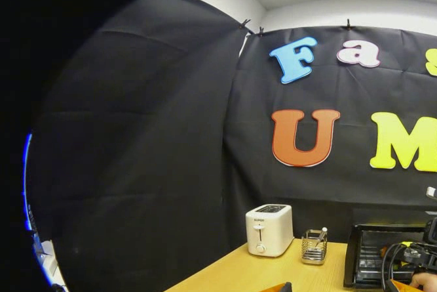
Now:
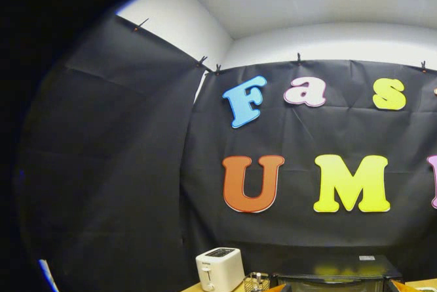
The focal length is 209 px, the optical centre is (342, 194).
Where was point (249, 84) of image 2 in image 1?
[298, 44]
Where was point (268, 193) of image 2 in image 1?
[323, 146]
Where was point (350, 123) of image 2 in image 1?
[405, 85]
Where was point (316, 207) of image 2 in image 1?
[373, 163]
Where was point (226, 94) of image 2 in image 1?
[273, 53]
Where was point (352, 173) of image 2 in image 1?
[408, 132]
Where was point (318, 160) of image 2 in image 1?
[374, 117]
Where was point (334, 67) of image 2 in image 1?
[385, 35]
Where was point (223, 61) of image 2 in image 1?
[264, 25]
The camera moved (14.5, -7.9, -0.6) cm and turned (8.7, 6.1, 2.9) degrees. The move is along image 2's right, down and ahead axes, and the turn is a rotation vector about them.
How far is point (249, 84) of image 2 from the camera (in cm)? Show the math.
Match in image 1: (298, 44)
Lens distortion: too large to triangulate
Depth ≈ 95.1 cm
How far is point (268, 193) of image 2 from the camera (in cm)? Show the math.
Match in image 1: (323, 146)
Lens distortion: too large to triangulate
Depth ≈ 89.9 cm
